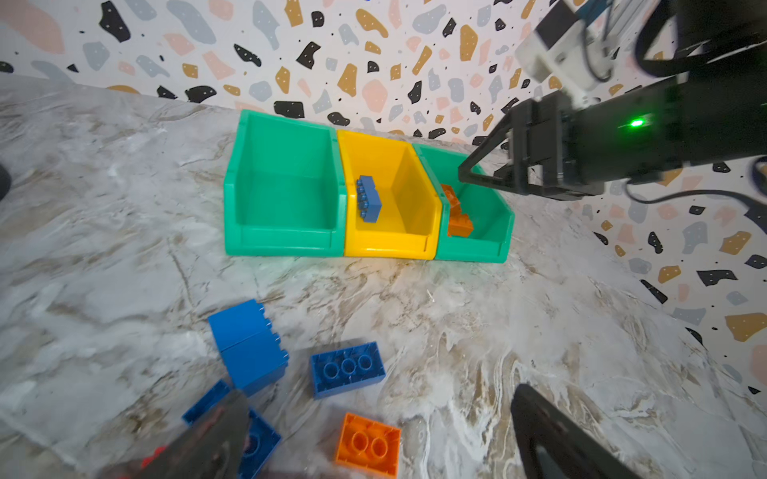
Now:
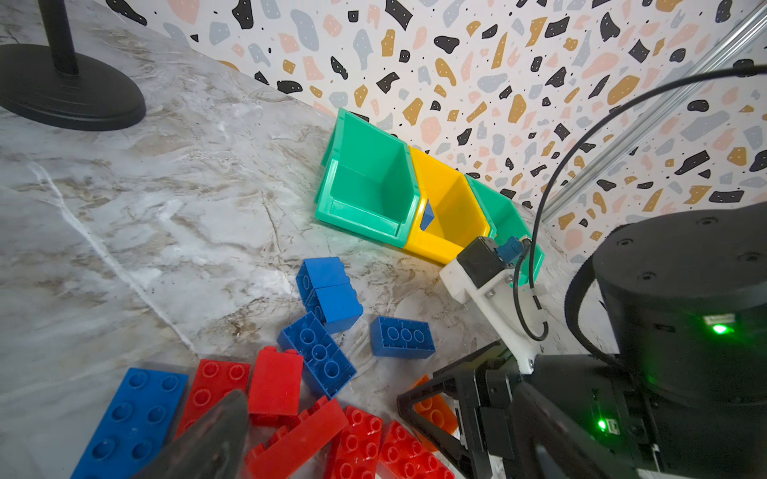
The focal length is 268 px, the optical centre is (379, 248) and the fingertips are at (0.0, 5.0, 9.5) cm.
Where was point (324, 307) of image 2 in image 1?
[233, 372]
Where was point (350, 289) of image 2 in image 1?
[269, 337]
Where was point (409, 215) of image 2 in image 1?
[339, 219]
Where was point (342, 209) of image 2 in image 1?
[256, 236]
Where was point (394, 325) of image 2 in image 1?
[332, 359]
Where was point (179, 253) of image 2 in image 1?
[58, 351]
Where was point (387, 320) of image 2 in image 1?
[323, 357]
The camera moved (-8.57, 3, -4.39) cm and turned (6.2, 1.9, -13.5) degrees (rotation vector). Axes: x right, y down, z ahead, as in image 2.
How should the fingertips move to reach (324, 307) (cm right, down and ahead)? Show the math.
In image 1: (233, 372)
Lens distortion: small
With the camera's turn undone = (233, 372) rotated by (-6.2, -1.9, 13.5) degrees = (183, 370)
Parallax in x = 183 - 324 = -141 px
Pixels from centre = 183 - 379 = -196 px
Depth = (focal length * move right - pixels from centre * move ahead) / parallax = (268 * (-8.57) - (-196) * (-4.39)) / (-141) = (-2296.76 - 860.44) / (-141) = -3157.2 / (-141) = 22.4 cm
Right of the camera ≈ -4.5 cm
Down from the camera ≈ 4.6 cm
From the fingertips = (right, down, depth) - fingertips = (-4.5, 4.6, 22.4) - (0.0, 5.0, 9.5) = (-4.5, -0.4, 12.9) cm
Would closing now pinch that exact spot? no
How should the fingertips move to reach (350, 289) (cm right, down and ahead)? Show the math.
In image 1: (269, 337)
Lens distortion: small
With the camera's turn undone = (269, 337) rotated by (-6.2, -1.9, 13.5) degrees = (232, 341)
Parallax in x = 232 - 350 = -118 px
Pixels from centre = 232 - 379 = -147 px
Depth = (focal length * move right - pixels from centre * move ahead) / parallax = (268 * (-8.57) - (-147) * (-4.39)) / (-118) = (-2296.76 - 645.33) / (-118) = -2942.09 / (-118) = 24.9 cm
Right of the camera ≈ -2.6 cm
Down from the camera ≈ 3.6 cm
From the fingertips = (right, down, depth) - fingertips = (-2.6, 3.6, 24.9) - (0.0, 5.0, 9.5) = (-2.6, -1.4, 15.4) cm
Would closing now pinch that exact spot? no
